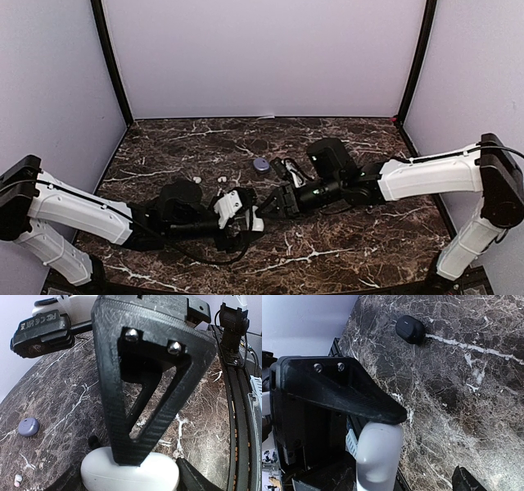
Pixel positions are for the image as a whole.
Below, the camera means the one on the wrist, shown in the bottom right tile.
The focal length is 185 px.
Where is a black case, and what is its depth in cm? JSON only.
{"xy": [410, 328], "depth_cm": 27.8}
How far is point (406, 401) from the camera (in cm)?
29.3
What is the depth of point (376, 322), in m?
0.41
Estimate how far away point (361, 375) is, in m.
0.13
